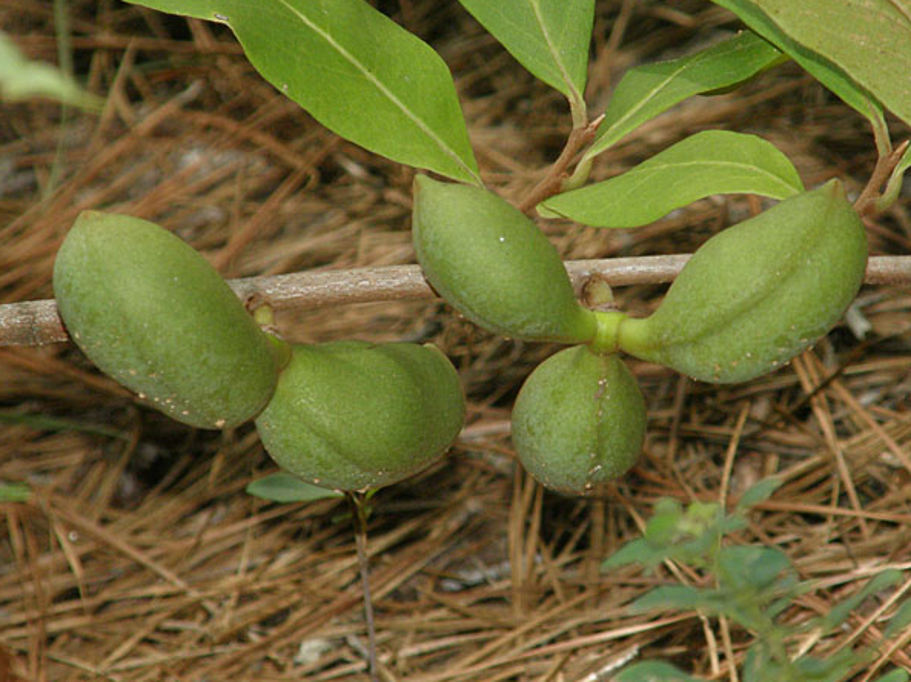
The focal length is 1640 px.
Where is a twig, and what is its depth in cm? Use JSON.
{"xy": [371, 647], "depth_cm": 35.6}
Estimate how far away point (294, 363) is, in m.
0.29
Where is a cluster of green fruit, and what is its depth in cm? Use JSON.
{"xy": [496, 292], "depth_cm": 26.8}
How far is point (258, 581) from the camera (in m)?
0.41
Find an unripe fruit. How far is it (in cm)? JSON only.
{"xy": [759, 291], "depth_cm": 26.6}
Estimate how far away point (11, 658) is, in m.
0.40
